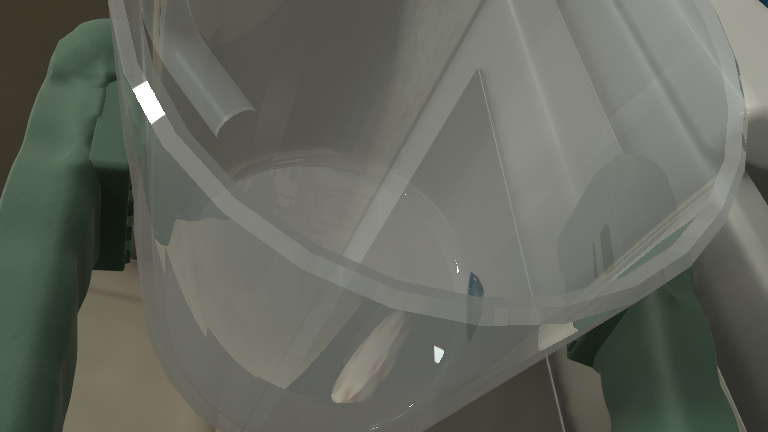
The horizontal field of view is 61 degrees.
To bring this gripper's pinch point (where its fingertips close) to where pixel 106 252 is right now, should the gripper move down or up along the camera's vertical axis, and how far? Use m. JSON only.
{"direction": "down", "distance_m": 0.019}

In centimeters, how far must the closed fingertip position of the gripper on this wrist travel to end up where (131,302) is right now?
81.6

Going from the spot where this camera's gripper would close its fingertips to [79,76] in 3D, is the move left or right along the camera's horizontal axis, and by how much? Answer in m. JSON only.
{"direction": "left", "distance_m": 0.048}

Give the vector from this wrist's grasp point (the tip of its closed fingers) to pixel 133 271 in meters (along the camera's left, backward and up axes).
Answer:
(0.345, -0.766, -0.090)

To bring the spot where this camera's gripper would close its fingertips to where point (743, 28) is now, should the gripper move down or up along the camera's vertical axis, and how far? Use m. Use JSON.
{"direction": "up", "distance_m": 0.060}

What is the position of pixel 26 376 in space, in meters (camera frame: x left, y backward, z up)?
(0.036, -0.065, -0.016)

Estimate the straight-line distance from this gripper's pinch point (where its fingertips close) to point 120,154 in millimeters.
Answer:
55

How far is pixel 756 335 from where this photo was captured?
0.613 ft

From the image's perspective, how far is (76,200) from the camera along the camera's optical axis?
8.7 centimetres

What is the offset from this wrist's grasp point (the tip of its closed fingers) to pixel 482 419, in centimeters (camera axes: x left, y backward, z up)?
(-3.5, -8.3, -8.1)

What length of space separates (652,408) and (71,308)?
77 mm

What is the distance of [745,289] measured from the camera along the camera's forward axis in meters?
0.194

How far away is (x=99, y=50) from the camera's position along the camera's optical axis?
0.358 feet

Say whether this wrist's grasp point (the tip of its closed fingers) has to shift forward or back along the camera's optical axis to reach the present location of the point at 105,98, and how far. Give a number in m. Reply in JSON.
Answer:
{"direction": "back", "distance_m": 0.031}

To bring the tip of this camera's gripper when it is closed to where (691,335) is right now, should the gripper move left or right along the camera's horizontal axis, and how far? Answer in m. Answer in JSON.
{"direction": "right", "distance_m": 0.049}

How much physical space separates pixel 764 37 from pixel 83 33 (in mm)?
246

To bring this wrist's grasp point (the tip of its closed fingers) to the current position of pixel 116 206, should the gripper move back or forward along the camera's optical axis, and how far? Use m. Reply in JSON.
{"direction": "back", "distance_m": 0.039}

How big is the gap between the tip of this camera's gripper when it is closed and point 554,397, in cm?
9.6

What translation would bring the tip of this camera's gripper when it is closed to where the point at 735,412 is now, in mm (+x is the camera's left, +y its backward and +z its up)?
(-92, -33, -64)
